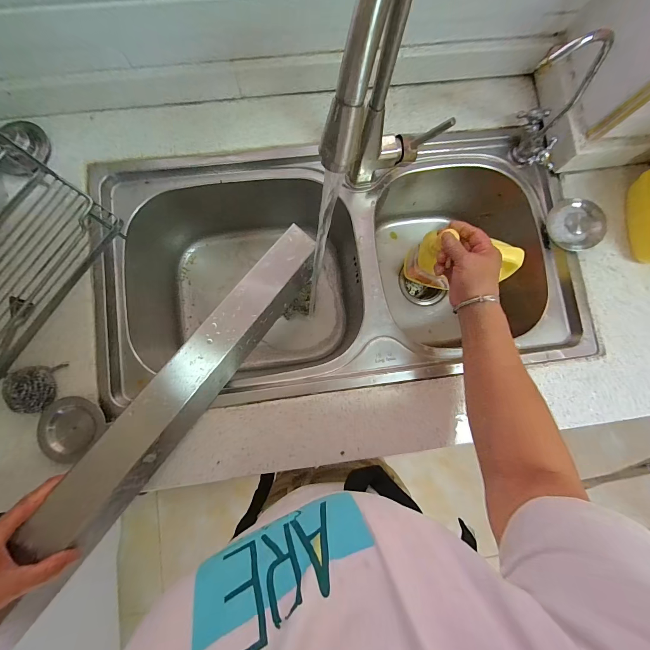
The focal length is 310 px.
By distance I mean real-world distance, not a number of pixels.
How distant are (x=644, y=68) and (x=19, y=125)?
847mm

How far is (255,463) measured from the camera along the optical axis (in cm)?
43.6

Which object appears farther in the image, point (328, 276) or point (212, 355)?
point (328, 276)

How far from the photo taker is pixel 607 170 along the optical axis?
1.695ft

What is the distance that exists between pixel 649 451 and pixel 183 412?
1712 mm

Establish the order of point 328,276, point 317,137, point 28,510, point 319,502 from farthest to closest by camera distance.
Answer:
point 328,276 → point 317,137 → point 28,510 → point 319,502

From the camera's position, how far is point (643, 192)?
1.571 ft

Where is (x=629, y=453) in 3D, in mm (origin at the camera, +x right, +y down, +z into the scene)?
(1225, 519, 1241)

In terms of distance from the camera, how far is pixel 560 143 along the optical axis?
488 mm

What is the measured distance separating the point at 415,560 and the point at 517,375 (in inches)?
9.42

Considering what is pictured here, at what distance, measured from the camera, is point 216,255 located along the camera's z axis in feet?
2.239

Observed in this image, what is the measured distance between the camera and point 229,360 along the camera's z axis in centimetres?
43.6

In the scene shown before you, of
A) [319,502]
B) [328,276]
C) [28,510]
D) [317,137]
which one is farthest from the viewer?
[328,276]

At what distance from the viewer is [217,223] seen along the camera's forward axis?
2.223ft

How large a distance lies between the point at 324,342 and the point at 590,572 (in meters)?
0.508

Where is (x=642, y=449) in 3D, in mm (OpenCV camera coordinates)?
(1258, 494, 1222)

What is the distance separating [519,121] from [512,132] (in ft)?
0.058

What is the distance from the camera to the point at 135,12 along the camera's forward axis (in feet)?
1.348

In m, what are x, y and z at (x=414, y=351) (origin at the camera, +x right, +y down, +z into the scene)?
(0.139, 0.042, 0.480)

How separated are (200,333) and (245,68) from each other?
40.4 cm

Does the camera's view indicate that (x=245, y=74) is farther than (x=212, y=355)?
Yes

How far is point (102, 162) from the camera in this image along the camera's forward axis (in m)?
0.472
